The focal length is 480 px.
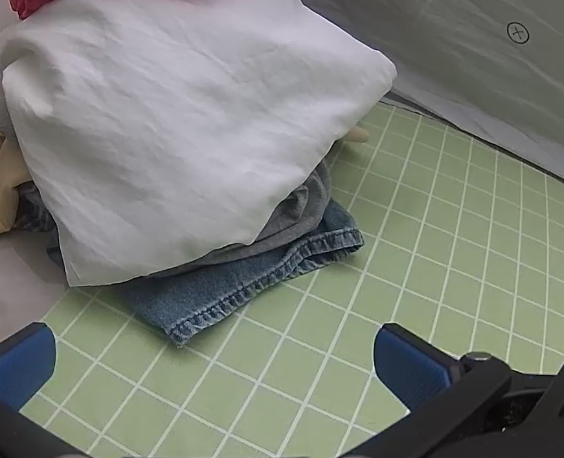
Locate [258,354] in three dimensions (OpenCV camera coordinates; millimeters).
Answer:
(-17, 98, 369)

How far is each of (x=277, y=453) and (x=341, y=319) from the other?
0.128 metres

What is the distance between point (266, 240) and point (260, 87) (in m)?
0.128

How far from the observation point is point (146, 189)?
1.073ft

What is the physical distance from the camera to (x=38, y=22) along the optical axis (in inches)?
13.55

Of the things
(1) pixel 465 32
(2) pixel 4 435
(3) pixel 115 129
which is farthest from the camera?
(1) pixel 465 32

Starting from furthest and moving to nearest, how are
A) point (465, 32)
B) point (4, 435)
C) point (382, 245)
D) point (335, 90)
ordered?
point (465, 32), point (382, 245), point (335, 90), point (4, 435)

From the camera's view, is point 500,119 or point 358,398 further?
point 500,119

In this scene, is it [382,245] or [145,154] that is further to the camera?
[382,245]

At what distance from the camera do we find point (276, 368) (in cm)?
36.2

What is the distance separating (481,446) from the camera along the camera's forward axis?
66 mm

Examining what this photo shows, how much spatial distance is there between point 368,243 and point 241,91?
7.73 inches

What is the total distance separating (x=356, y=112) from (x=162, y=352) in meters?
0.253

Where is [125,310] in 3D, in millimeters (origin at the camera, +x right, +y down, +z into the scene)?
(-126, 68, 378)

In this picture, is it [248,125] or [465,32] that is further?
[465,32]

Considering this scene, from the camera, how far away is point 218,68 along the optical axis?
1.111ft

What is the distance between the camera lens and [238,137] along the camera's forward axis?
352 millimetres

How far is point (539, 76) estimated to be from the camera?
525 mm

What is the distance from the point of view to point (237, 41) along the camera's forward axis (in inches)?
13.51

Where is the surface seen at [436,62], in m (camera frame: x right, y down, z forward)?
(0.205, -0.213, 0.585)

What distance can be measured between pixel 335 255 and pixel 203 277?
0.411 feet

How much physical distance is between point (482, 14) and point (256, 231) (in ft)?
1.294

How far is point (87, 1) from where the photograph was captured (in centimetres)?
32.2
